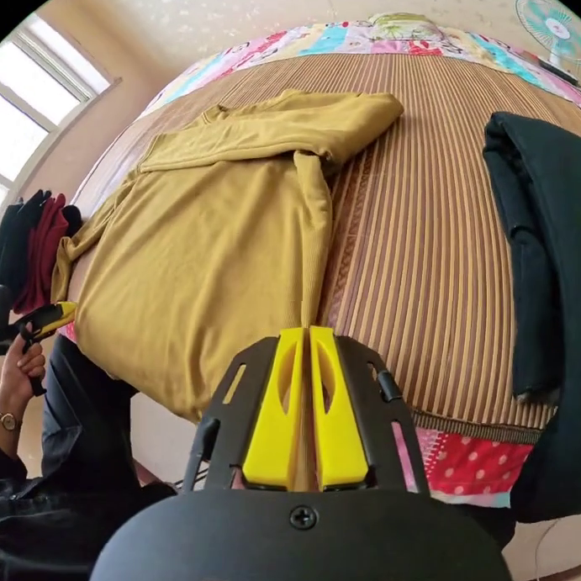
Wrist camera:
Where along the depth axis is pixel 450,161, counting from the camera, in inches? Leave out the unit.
12.2
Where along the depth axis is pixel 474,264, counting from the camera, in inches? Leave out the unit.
9.3
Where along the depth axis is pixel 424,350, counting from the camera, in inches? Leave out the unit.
8.6
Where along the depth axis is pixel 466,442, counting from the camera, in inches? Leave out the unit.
6.8
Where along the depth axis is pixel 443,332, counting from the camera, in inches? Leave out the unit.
8.7
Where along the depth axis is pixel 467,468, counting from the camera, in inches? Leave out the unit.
6.4
